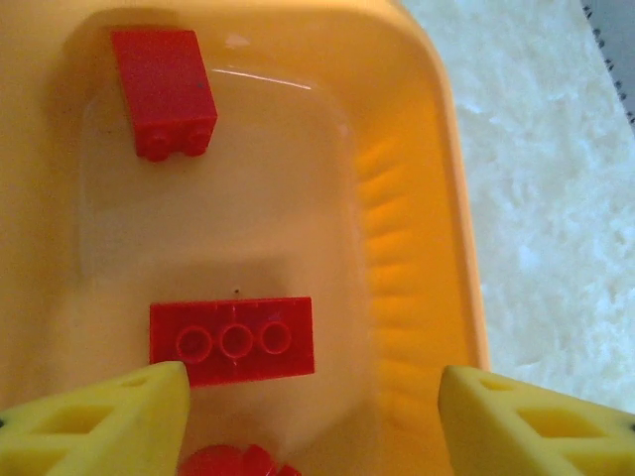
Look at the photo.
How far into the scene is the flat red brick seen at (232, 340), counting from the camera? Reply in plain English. The photo places the flat red brick seen at (232, 340) at a depth of 0.151 metres.
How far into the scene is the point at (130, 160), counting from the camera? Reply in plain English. The photo places the point at (130, 160) at a depth of 0.167 metres.
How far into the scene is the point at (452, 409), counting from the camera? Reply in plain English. The photo places the point at (452, 409) at a depth of 0.086 metres.
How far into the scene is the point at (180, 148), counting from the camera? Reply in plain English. The photo places the point at (180, 148) at a depth of 0.167 metres.
